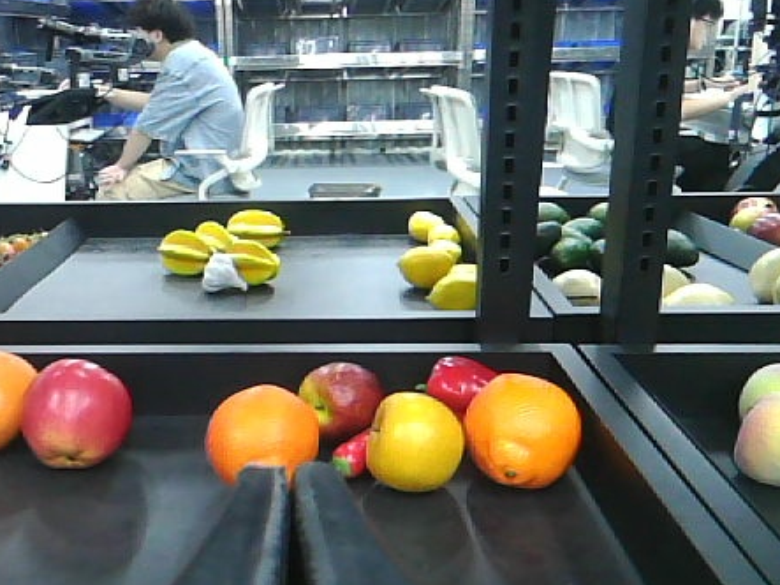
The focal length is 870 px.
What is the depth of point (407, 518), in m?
0.687
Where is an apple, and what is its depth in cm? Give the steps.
Pixel: (76, 418)
Edge pixels: (23, 413), (131, 413)
Span in the image = 131 - 23 = 108 px
True span ≈ 9.2 cm
Distance from the camera = focal length * true span / span in the image = 870 * 9.2 / 108 = 74.1 cm
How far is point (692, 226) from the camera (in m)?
1.520
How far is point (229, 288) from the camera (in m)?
1.322
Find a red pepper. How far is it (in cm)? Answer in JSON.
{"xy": [456, 377], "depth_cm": 81.1}
